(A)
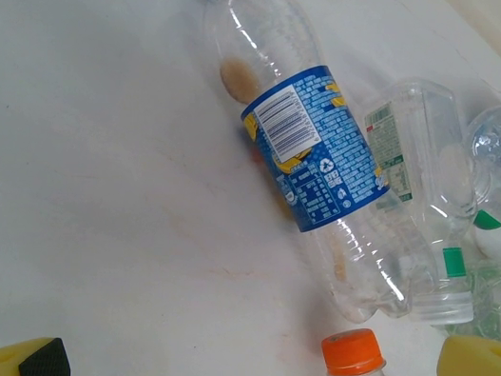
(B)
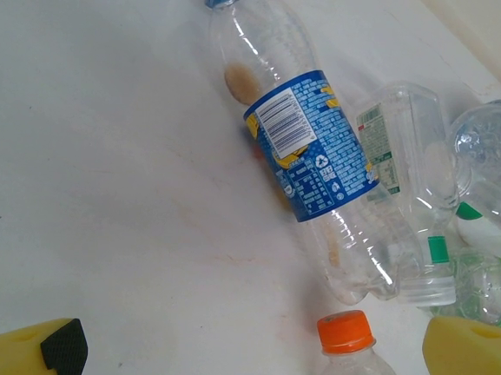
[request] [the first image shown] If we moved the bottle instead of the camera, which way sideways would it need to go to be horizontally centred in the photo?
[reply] Left.
